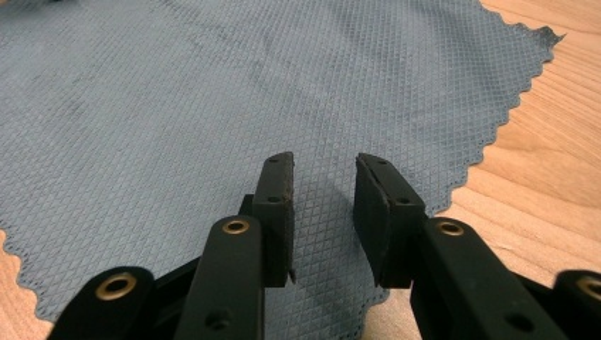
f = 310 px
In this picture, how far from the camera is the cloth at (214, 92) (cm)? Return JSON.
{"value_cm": 13.9}
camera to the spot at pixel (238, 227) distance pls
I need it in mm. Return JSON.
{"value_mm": 69}
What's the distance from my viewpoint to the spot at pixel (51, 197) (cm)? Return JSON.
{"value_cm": 11.3}
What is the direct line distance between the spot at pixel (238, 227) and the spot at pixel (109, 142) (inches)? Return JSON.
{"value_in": 3.5}
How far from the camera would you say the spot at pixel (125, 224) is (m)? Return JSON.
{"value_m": 0.108}
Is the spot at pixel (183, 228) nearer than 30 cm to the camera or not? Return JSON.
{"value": true}
